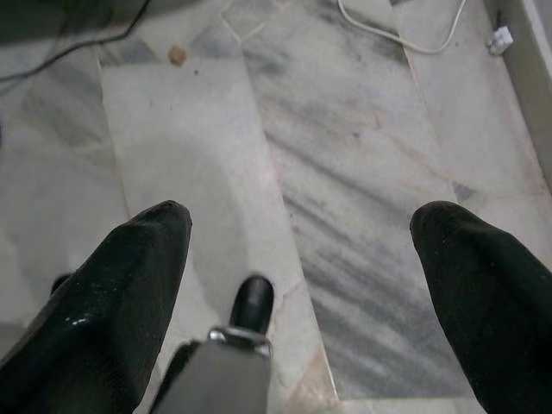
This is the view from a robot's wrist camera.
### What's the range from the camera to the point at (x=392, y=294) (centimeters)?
63.2 centimeters.

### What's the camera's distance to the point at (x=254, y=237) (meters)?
I'd say 0.643 meters.

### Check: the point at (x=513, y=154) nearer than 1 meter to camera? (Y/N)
Y

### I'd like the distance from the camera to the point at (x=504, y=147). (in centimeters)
Around 68.0 centimeters.

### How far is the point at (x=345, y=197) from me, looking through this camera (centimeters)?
That's 65.7 centimeters.

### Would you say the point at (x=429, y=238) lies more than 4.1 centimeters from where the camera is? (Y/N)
Y

